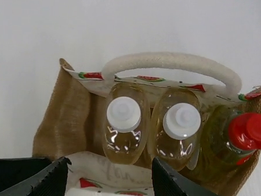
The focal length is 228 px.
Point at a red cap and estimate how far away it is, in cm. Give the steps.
Location: (249, 131)
Opposite edges: (250, 112), (252, 150)
Apparent size = √((252 − 250)² + (150 − 112)²) = 38 px
Real size ≈ 3.1 cm
Depth = focal length × real size / apparent size = 228 × 3.1 / 38 = 18.6 cm
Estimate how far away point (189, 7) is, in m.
0.414
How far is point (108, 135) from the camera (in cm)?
23.2
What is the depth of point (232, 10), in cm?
40.7
